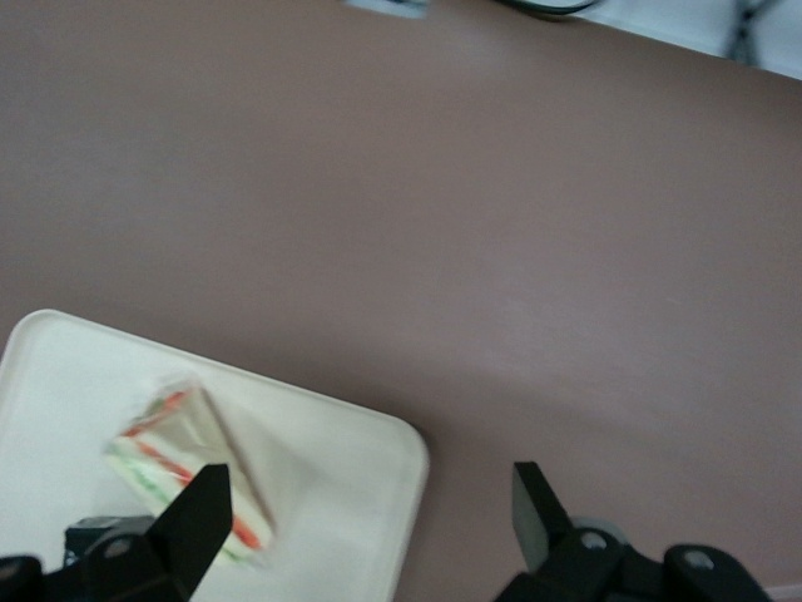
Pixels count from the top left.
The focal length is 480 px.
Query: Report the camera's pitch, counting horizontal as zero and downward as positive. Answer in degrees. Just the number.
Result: 81
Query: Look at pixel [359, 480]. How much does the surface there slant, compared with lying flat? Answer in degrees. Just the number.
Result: 1
